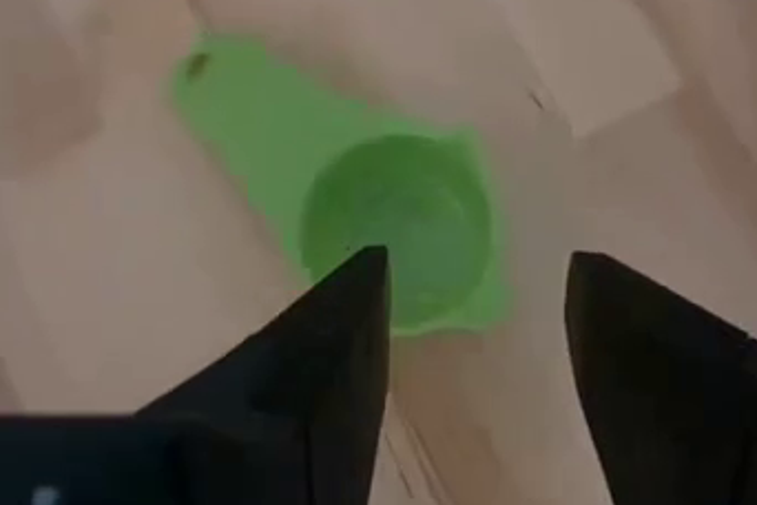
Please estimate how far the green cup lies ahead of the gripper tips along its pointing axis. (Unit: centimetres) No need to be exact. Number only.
11
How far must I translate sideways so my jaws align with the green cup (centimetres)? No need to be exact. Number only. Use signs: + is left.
3
